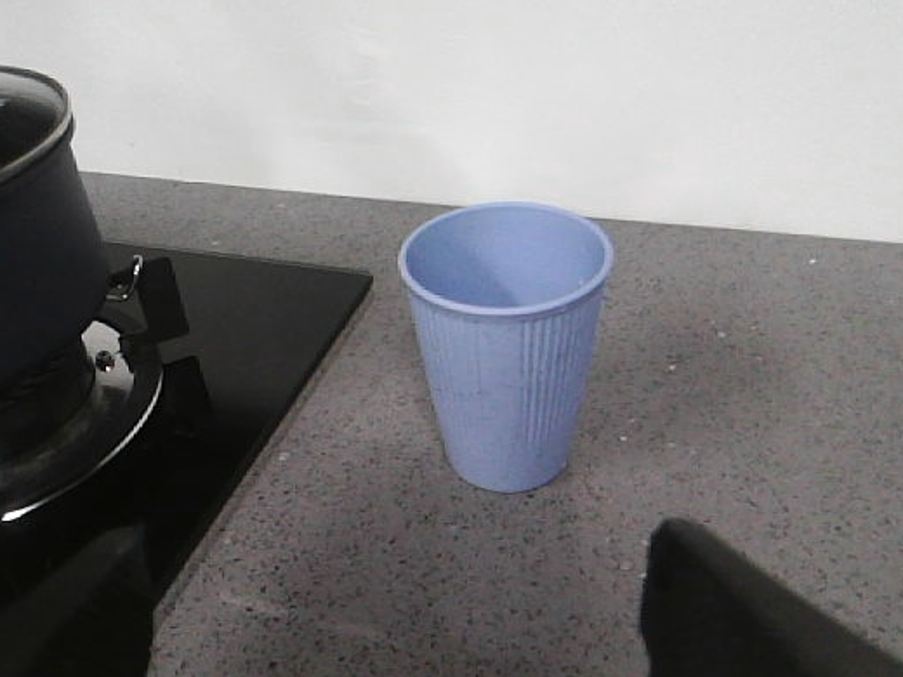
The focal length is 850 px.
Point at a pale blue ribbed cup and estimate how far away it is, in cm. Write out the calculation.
Location: (504, 278)
Opposite edges: (460, 474), (518, 202)
Apparent size = √((518 - 460)² + (474 - 202)²) = 278 px
True size ≈ 12.0 cm
Depth = focal length · true size / apparent size = 850 · 12.0 / 278 = 36.7 cm
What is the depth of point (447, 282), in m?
0.367
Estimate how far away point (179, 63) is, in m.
0.603
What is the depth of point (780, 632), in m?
0.083
